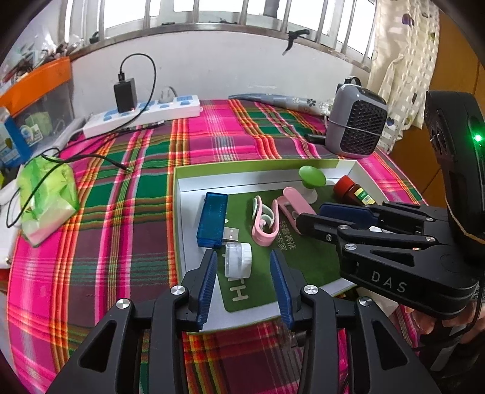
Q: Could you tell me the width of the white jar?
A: ~0.019 meters
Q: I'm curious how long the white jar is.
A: ~0.028 meters
